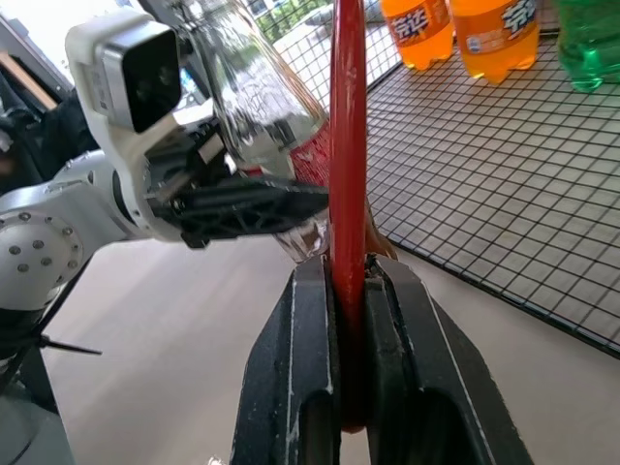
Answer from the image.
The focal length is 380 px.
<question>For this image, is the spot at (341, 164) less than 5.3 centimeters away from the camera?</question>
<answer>no</answer>
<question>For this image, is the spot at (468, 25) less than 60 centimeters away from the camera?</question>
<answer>yes</answer>
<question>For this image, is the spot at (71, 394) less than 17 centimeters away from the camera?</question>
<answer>no</answer>
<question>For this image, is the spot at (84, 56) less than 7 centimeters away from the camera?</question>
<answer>no</answer>
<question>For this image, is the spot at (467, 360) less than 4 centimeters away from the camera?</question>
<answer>no</answer>
